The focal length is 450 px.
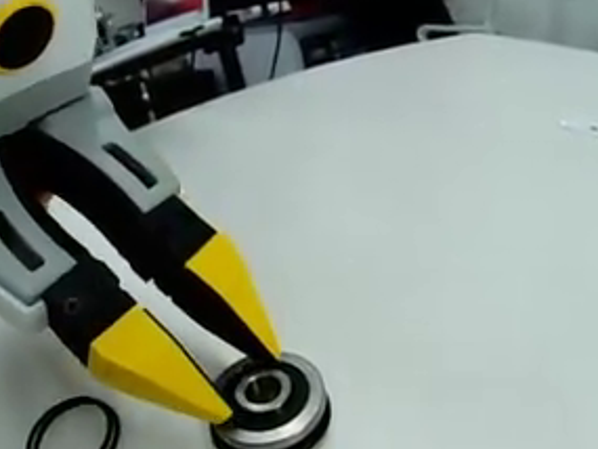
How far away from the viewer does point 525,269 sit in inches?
8.02

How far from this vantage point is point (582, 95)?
46.2 centimetres

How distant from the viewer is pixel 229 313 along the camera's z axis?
0.471 feet

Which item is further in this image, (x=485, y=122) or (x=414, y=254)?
(x=485, y=122)

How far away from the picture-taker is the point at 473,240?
0.231 meters

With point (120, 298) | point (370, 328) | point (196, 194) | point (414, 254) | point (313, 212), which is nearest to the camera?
point (120, 298)

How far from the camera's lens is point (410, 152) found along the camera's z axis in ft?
1.134

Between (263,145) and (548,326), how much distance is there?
0.981 ft

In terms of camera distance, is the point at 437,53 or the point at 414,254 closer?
the point at 414,254

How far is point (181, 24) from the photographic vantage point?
0.641 m

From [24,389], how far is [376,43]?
2.026 m

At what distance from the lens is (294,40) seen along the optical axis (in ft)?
6.159

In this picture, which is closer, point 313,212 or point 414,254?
point 414,254

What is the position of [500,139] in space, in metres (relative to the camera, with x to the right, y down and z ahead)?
(0.175, -0.076, 0.353)

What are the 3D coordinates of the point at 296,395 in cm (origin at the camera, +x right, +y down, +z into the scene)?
(0.0, 5.5, 13.7)

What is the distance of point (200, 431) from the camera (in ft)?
0.492

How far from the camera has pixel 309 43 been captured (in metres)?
1.910

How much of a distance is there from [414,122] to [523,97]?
172 millimetres

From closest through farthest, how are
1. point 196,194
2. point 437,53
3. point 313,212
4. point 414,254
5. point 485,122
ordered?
point 414,254
point 313,212
point 196,194
point 485,122
point 437,53

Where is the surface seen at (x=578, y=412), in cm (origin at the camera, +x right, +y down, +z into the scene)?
(10.6, 6.5, 13.0)

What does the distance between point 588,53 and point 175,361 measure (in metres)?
0.966

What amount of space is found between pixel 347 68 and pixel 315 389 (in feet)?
2.051

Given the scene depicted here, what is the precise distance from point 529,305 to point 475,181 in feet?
0.414
